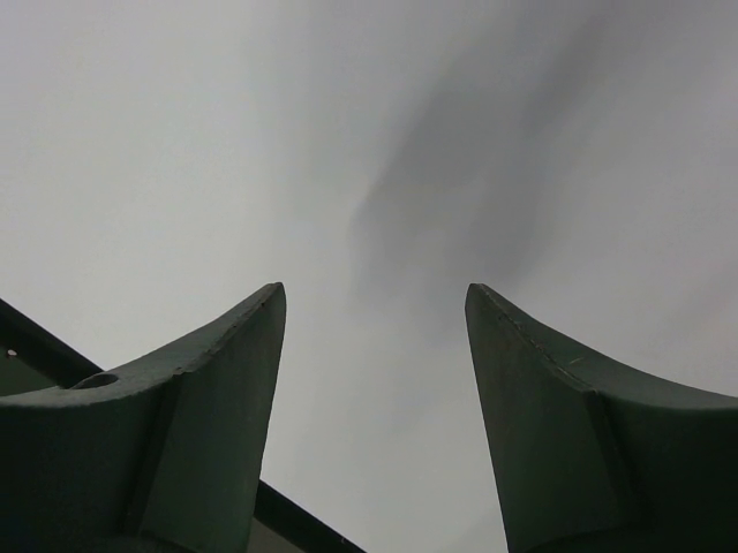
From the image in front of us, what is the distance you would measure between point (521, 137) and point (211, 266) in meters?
0.176

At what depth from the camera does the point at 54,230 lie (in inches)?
10.04

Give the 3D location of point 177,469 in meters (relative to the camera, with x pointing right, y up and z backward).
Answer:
(-0.032, -0.034, -0.074)

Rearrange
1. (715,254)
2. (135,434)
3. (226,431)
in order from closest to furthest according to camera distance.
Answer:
(135,434) < (226,431) < (715,254)

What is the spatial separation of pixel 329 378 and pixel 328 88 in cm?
15.9

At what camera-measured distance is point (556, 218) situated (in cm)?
21.1

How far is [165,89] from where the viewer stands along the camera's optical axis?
0.723 ft

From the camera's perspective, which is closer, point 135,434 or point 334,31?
point 135,434

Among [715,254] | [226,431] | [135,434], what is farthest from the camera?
[715,254]

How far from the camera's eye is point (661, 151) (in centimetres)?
19.3

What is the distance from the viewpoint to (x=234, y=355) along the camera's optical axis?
0.101 meters

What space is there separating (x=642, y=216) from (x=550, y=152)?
5.3 centimetres

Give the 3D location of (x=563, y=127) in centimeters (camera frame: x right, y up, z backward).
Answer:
(8.9, 6.5, -19.8)

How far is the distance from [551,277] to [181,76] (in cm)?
21.0

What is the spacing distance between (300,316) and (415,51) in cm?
14.8

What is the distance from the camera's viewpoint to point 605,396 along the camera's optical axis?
0.065 metres

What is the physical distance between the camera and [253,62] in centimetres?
21.3

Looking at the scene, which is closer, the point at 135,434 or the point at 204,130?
the point at 135,434

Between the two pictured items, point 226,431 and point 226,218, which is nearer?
point 226,431

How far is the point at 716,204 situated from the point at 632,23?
8.9 cm

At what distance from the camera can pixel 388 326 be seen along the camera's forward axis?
9.65 inches

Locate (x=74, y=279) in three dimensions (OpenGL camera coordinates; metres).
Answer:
(-0.178, -0.006, -0.264)

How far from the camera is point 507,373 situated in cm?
10.8
